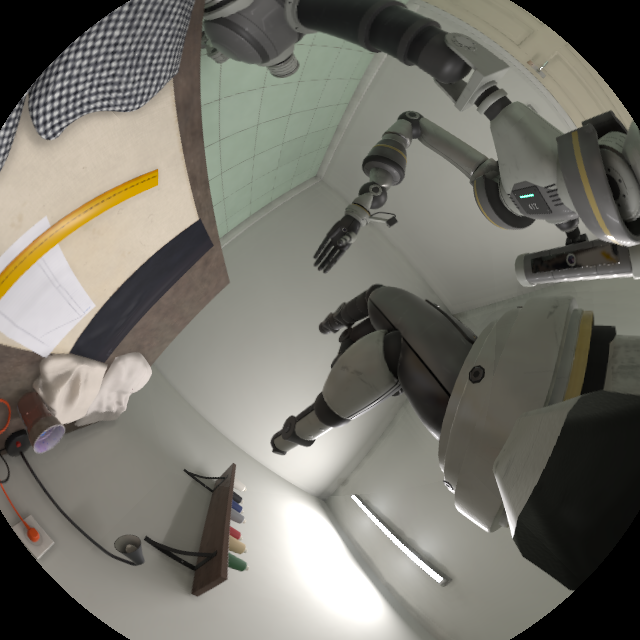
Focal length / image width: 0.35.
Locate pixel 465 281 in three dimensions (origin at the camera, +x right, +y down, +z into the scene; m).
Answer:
(1.680, -0.445, 2.188)

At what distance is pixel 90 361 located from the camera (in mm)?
343

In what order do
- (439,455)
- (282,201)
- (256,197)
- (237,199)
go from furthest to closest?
(282,201)
(256,197)
(237,199)
(439,455)

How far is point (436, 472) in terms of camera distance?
1.23m

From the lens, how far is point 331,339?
2.14m

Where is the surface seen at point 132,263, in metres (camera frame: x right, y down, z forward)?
(-0.375, -0.113, 0.328)

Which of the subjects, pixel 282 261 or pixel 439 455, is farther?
pixel 282 261

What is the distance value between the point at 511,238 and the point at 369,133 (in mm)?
1661

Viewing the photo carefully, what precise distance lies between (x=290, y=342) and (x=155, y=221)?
175.9 cm

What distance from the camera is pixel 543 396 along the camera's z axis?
0.069ft

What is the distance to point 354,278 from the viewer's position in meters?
2.34

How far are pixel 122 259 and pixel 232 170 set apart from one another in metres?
1.43

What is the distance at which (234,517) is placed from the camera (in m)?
0.62

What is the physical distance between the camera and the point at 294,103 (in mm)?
1060

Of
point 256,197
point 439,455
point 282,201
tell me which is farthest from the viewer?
point 282,201

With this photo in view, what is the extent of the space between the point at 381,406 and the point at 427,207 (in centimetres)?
210.2

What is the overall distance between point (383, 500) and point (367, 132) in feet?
10.79

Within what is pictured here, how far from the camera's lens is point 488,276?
1899mm

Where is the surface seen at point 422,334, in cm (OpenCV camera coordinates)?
(3.2, 0.5, 6.6)

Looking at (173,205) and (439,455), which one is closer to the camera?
(439,455)

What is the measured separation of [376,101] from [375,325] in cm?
231.4

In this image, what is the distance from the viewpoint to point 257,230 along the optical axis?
2124 millimetres

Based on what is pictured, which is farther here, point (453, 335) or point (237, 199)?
point (237, 199)
